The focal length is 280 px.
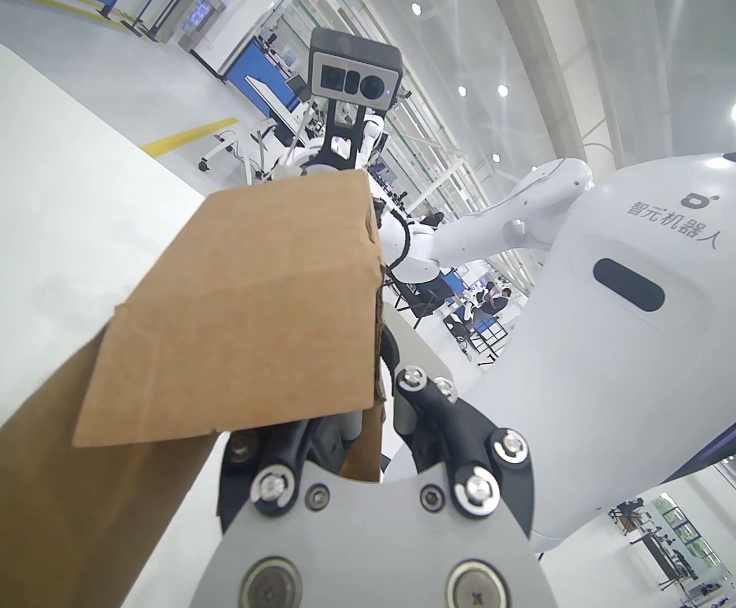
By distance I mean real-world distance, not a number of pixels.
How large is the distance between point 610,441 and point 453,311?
498.9cm

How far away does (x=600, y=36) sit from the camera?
3014mm

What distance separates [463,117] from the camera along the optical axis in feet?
17.603

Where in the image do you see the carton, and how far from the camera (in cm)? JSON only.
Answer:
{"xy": [241, 323], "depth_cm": 7.8}

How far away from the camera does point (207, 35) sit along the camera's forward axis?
3.866 meters

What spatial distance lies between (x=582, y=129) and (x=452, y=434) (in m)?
5.969

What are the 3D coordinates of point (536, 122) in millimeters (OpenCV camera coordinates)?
(2885, -3266, 4751)

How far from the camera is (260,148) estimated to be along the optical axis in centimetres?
308.0

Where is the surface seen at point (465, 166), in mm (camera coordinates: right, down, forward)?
(1892, -2896, 5711)

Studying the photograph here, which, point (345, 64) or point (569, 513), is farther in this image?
point (569, 513)

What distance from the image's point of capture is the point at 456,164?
18.538 ft

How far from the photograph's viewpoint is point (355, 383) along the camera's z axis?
7.0 centimetres

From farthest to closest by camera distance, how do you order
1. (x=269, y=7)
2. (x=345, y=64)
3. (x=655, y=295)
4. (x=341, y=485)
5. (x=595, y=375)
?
(x=269, y=7) > (x=595, y=375) > (x=655, y=295) > (x=345, y=64) > (x=341, y=485)

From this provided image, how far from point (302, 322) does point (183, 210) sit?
21.53 inches

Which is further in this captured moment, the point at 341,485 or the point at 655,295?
the point at 655,295

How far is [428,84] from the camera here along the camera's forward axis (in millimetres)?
5109

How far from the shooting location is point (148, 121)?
6.258 feet

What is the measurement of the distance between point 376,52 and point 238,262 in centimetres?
19.0
